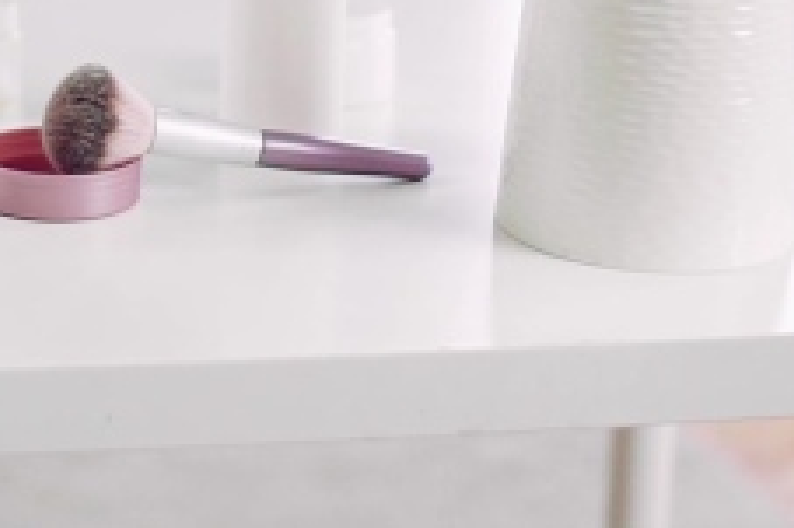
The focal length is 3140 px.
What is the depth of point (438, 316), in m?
1.077
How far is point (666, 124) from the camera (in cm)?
110.4
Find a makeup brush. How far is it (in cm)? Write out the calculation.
Pixel: (145, 127)
Edges: (47, 117), (428, 169)
Size in pixels = √((428 - 47)² + (169 - 117)²) = 385 px
True size ≈ 14.2 cm
Depth = focal length × true size / size in pixels = 3140 × 14.2 / 385 = 115.8 cm
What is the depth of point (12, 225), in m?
1.163
